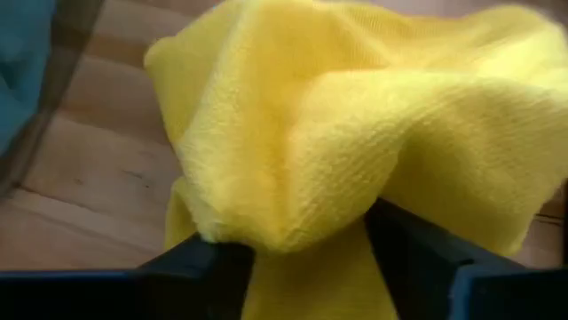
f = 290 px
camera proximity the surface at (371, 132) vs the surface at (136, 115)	The surface at (371, 132).
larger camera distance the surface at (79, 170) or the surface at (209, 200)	The surface at (79, 170).
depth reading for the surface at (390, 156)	0.089 meters.
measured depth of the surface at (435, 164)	0.098 meters.
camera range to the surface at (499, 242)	0.115 meters.
